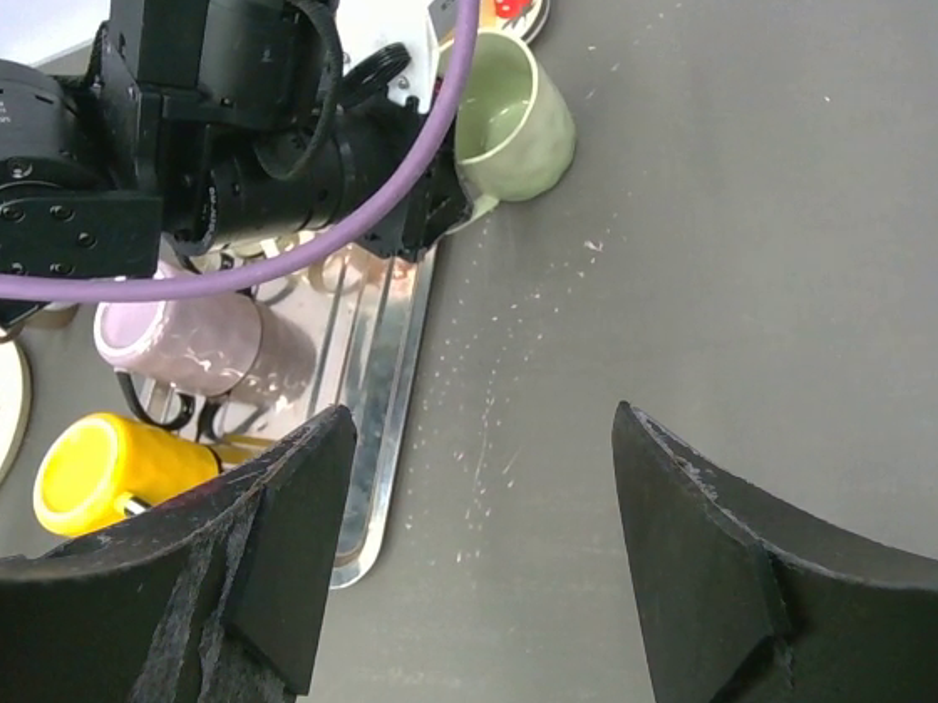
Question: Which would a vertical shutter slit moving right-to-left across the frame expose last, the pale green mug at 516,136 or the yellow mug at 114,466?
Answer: the yellow mug

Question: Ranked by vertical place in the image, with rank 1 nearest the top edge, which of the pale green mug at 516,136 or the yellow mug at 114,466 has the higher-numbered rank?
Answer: the yellow mug

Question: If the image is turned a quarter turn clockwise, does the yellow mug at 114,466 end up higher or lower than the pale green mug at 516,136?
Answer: higher

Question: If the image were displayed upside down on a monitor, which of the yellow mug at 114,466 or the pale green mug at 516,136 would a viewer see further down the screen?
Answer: the pale green mug

